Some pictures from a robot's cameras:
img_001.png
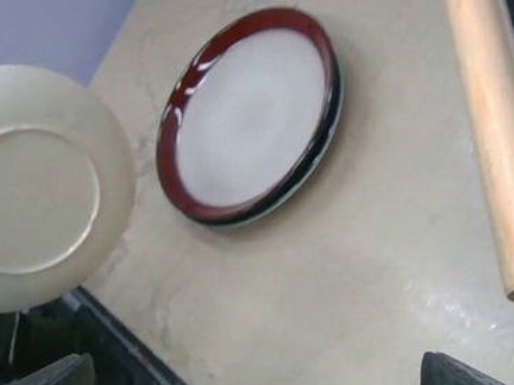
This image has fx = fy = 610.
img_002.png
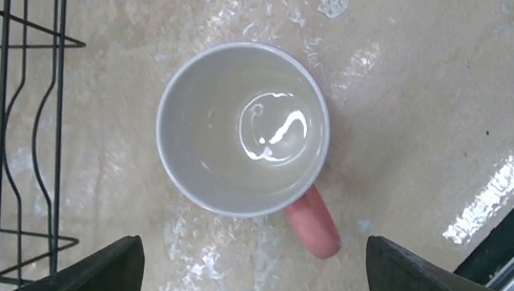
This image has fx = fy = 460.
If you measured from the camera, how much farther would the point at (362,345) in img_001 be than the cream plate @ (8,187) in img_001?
0.073 m
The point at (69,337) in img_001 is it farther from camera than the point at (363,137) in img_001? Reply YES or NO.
YES
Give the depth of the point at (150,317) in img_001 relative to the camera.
0.565 m
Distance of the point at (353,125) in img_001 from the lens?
0.495 m
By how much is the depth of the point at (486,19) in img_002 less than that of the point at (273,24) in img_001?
0.275 m
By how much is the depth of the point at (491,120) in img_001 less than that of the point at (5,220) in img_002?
0.161 m
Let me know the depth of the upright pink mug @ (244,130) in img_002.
0.315 m
